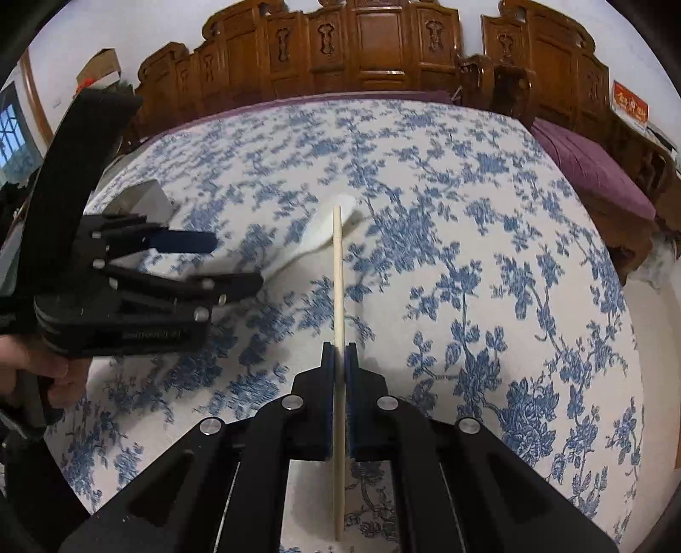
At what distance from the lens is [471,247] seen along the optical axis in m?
0.20

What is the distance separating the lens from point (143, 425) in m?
0.14

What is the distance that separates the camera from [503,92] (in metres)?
0.50

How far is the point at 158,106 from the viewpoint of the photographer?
1149 mm

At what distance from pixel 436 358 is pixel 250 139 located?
0.47 metres

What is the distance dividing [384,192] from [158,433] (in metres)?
0.30

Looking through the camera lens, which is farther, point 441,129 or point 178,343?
point 441,129

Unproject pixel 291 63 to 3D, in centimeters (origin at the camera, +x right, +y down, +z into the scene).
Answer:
(-22.6, -107.0, 89.8)

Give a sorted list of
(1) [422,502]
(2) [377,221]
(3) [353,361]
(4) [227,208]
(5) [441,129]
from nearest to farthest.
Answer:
(1) [422,502], (3) [353,361], (2) [377,221], (4) [227,208], (5) [441,129]

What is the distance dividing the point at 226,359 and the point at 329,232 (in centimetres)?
13.3

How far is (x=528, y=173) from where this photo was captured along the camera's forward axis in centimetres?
26.3

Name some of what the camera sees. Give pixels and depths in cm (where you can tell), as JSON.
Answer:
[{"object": "purple cushioned bench", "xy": [587, 169]}, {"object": "spoon", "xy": [323, 229], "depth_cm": 22.7}, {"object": "pale wooden chopstick", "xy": [338, 272], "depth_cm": 14.6}]

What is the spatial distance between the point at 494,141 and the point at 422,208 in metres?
0.25

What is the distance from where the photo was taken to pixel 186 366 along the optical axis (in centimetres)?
16.8

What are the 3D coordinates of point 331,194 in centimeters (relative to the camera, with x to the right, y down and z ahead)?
(-0.8, -9.7, 26.2)

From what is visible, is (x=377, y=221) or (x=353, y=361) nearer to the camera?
(x=353, y=361)

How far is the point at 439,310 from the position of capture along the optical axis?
6.68 inches

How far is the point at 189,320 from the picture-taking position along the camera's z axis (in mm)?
104
